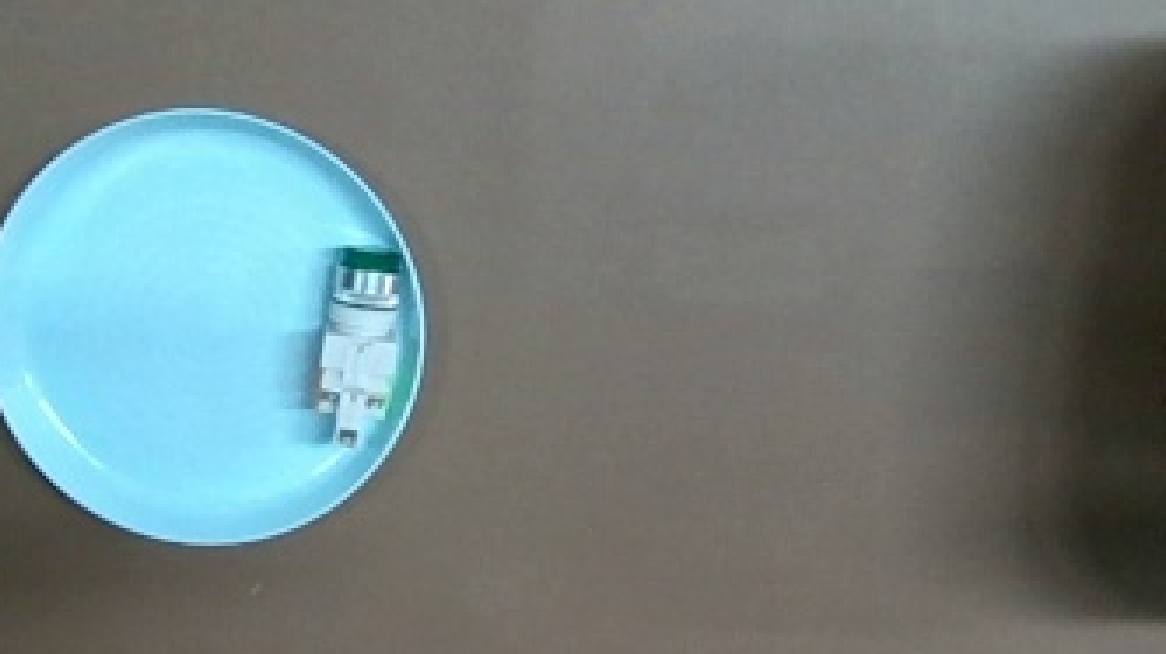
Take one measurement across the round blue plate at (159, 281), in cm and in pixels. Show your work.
True size ≈ 18.4 cm
Edge pixels: (134, 530), (270, 122)
Size in the image = sqrt((270 - 134)^2 + (530 - 122)^2) = 430 px
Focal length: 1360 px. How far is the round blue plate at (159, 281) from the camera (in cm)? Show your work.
Depth = focal length * true size / size in the image = 1360 * 18.4 / 430 = 58.2 cm
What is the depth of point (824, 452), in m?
0.596
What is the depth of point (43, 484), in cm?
59.7
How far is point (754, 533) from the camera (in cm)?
60.5
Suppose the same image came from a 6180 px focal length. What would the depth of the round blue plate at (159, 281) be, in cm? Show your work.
Depth = focal length * true size / size in the image = 6180 * 18.4 / 430 = 264.4 cm
